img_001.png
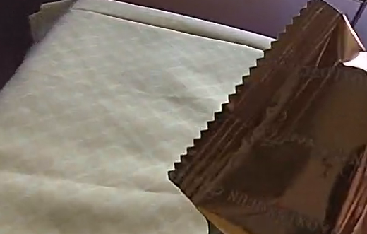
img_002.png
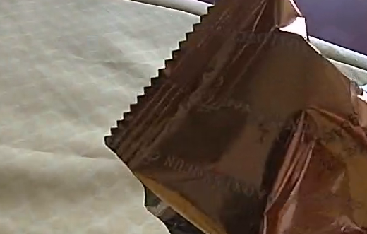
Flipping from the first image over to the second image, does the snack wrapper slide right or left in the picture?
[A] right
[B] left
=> B
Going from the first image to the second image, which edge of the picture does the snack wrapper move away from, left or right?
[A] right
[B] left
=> A
